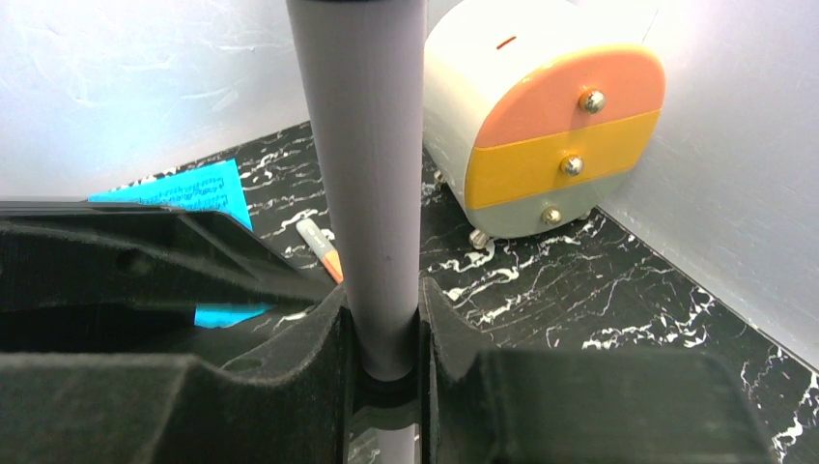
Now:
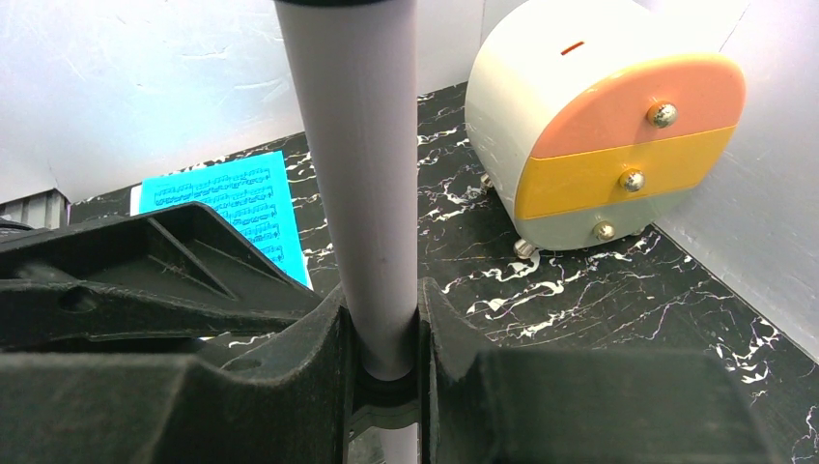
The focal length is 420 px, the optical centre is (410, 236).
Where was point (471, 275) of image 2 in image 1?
[430, 268]
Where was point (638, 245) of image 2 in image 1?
[586, 228]
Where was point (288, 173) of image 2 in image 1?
[242, 181]
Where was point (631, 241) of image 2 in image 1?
[578, 225]
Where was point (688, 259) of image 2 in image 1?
[631, 238]
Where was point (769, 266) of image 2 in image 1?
[701, 238]
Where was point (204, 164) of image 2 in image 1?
[153, 177]
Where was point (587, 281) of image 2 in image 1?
[540, 266]
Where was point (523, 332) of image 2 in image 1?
[483, 318]
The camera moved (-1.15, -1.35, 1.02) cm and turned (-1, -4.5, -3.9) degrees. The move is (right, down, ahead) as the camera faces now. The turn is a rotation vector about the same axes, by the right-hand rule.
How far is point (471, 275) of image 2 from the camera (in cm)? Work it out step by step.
Same point in image 1: (430, 268)
Lens distortion: small
With the camera's turn undone = (430, 268) rotated by (1, 4.5, 3.9) degrees = (461, 263)
Parallax in y = 263 - 275 = -12 px
Pixels from centre = 263 - 236 = 27 px
Depth = (focal length * move down - pixels from centre * move ahead) / parallax = (420 * (-1.35) - 27 * 1.02) / (-12) = (-567 - 27.54) / (-12) = -594.54 / (-12) = 49.5 cm
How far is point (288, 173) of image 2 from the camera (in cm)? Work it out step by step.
Same point in image 1: (242, 181)
Lens distortion: small
With the camera's turn undone = (242, 181) rotated by (1, 4.5, 3.9) degrees = (283, 165)
Parallax in y = 165 - 173 = -8 px, too small to triangulate
Depth: about 62.7 cm
